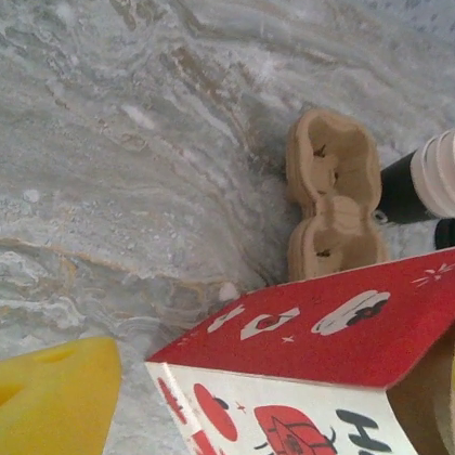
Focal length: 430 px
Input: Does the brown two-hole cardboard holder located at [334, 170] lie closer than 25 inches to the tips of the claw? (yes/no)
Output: Yes
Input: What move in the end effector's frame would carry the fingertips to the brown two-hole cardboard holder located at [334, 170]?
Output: Right: 2.1 inches / down: 4.0 inches / forward: 14.6 inches
